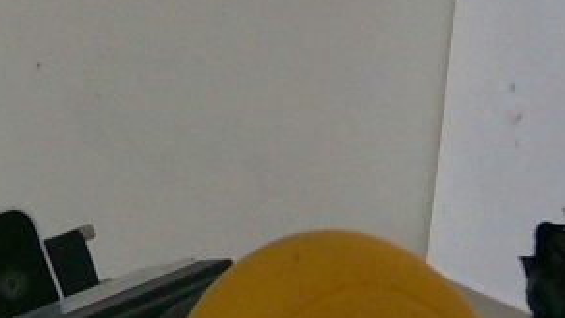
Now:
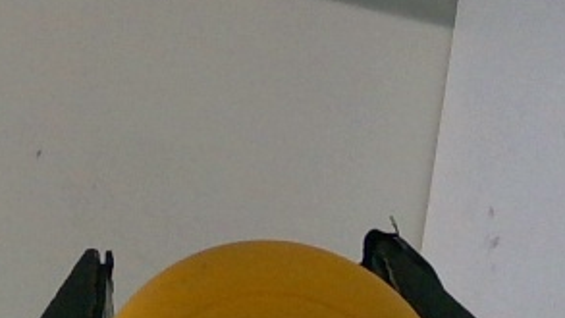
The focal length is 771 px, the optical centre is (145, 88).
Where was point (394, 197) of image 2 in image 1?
[411, 83]
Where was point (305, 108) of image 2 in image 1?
out of view
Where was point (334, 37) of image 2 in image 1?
out of view
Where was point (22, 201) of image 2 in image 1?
[27, 114]
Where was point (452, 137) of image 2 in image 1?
[468, 15]
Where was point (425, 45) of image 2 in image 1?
out of view
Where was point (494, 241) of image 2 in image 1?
[517, 116]
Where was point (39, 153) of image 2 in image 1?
[40, 63]
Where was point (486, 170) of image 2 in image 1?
[506, 44]
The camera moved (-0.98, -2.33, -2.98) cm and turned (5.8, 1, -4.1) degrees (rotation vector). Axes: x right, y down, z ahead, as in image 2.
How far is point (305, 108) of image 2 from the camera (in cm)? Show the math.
Same point in image 1: out of view, so can't triangulate
Depth by eye ≈ 84.8 cm
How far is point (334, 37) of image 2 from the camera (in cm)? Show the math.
Same point in image 1: out of view, so can't triangulate
Depth by eye ≈ 85.8 cm
